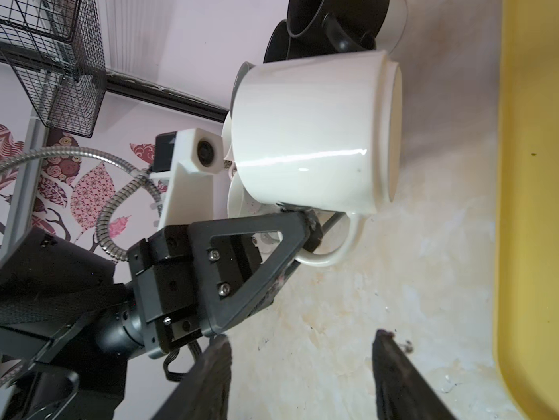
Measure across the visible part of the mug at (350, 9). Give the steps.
Actual span: about 12.5 cm
Endpoints: (288, 9), (406, 9)
Span in the image = 406 - 288 = 118 px
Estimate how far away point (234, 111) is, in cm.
14.0
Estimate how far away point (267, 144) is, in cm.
13.2
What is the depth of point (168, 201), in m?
0.192
